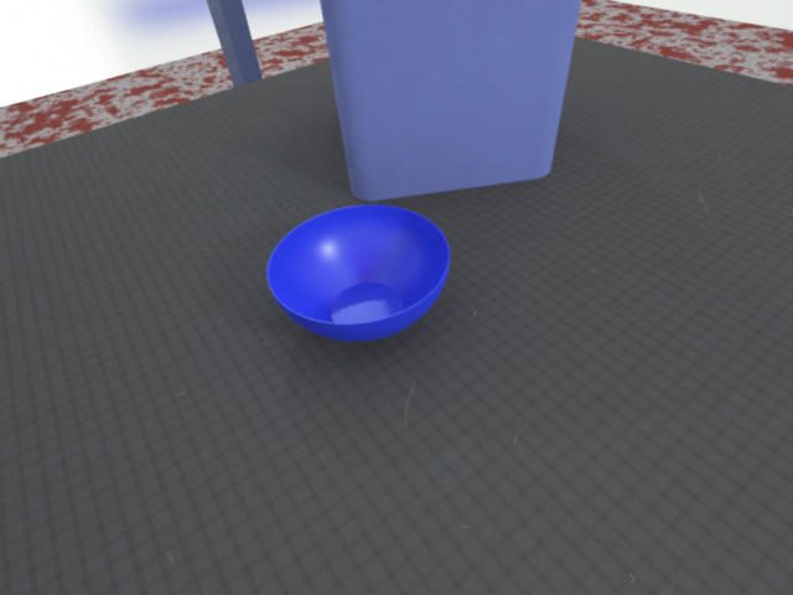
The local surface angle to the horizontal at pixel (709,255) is 0°.
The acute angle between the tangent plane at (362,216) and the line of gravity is 12°.
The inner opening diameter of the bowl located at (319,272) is 14.0 centimeters.
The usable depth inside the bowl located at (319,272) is 5.7 centimeters.
